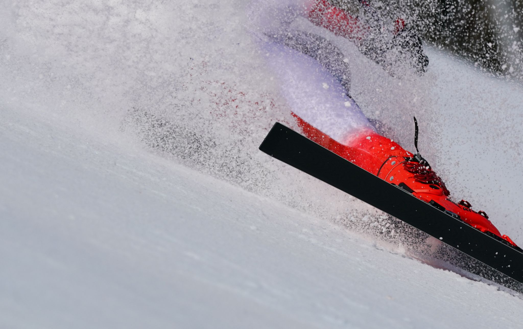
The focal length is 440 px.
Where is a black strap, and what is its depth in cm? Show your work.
Position in the image: (416, 134)
Edges: (415, 116), (418, 153)
Span in pixels = √((418 − 415)² + (153 − 116)²) = 37 px
Physical span ≈ 10.5 cm
Depth = focal length × physical span ÷ span in pixels = 440 × 10.5 ÷ 37 = 124.9 cm
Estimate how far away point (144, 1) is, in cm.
125.5
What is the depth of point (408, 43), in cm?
142.1
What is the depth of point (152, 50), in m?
1.265
